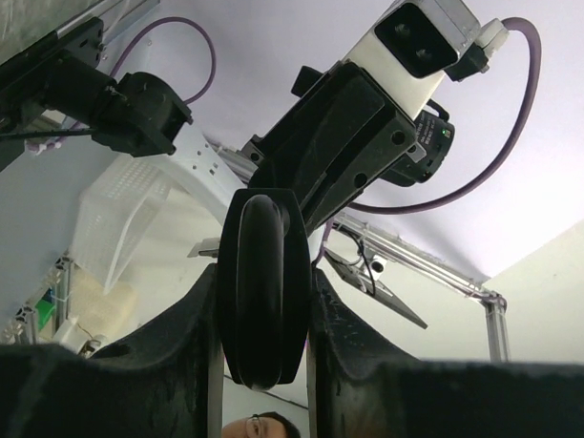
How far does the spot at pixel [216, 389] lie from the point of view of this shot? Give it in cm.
9.8 cm
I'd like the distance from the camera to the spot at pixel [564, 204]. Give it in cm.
77.5 cm
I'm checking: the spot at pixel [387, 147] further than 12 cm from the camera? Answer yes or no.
yes
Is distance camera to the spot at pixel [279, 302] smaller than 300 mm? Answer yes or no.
yes
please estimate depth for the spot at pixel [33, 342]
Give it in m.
0.792 m
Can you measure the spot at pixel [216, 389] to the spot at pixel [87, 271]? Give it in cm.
83.0 cm
